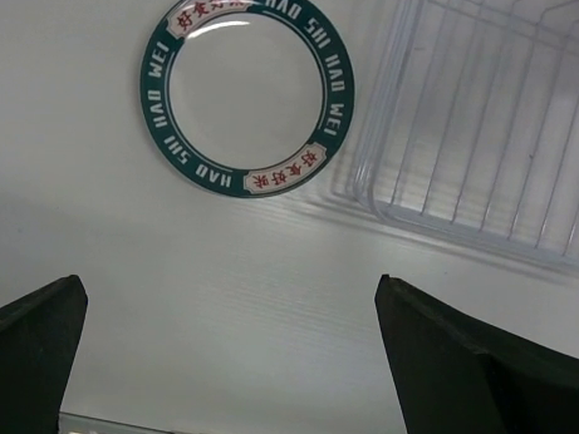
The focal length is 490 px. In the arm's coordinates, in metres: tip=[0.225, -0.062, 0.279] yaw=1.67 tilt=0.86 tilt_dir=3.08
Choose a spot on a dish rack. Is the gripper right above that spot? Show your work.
Dish rack: pixel (504, 139)
Spot straight below the gripper: (184, 238)
Offset right in the image: about 0.302 m
Offset up in the image: about 0.088 m
Image right, in the arm's axes = (cos(yaw), sin(yaw)) = (cos(1.67), sin(1.67)) = (-0.099, 0.995)
Image up, in the arm's axes = (-sin(yaw), cos(yaw)) = (-0.995, -0.099)
Move = offset right * image right + offset up * image up = 0.302 * (-0.099, 0.995) + 0.088 * (-0.995, -0.099) = (-0.117, 0.292) m
Goal = tip + move = (0.225, -0.062) + (-0.117, 0.292) = (0.108, 0.230) m
Distance to move = sqrt((-0.117)^2 + 0.292^2) = 0.315 m
Lined up (within 0.02 m)? 0.315 >= 0.02, so no
